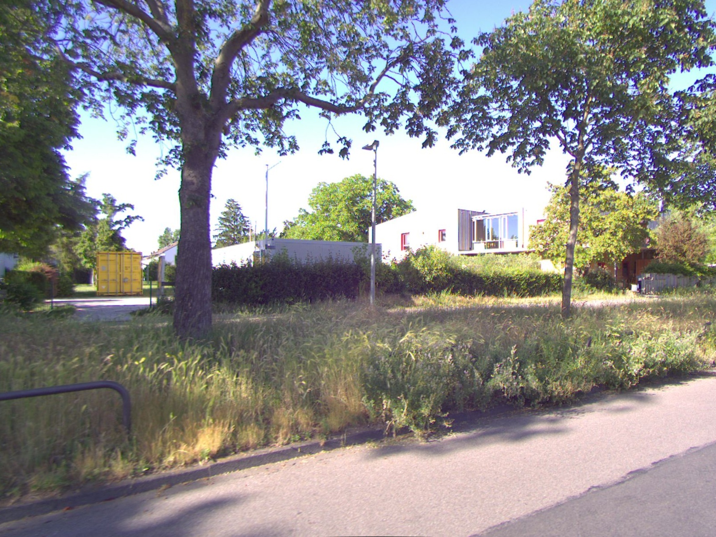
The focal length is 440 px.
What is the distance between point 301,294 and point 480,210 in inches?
1343

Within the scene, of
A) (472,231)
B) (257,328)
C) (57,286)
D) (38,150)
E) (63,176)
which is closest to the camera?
(257,328)

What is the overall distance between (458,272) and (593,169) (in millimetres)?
8967

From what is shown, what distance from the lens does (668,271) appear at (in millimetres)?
30349

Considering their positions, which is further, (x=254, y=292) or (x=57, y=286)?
(x=57, y=286)

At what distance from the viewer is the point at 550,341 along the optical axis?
6420 mm

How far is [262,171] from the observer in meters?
20.1

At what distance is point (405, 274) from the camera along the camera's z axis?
64.1ft

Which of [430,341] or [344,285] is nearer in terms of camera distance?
[430,341]

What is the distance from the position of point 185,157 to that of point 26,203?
346 inches

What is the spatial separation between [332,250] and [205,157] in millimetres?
15451

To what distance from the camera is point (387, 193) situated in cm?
6229

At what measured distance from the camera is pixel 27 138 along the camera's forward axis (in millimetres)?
12098

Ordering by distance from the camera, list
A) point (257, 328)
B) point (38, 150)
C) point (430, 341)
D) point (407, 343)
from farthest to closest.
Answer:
point (38, 150) → point (257, 328) → point (407, 343) → point (430, 341)

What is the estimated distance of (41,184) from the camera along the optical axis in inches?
536

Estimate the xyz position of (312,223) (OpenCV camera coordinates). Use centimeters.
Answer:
(-625, -594, 6136)

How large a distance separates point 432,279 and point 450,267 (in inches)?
52.3

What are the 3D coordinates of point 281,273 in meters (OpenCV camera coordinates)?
(-2.78, 0.17, 16.28)

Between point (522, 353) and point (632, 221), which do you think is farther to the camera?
point (632, 221)

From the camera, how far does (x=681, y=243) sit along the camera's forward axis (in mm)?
31577

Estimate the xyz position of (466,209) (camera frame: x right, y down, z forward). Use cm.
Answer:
(1125, -586, 4511)

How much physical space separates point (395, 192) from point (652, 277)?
39.2 metres

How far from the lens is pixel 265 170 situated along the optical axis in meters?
20.1
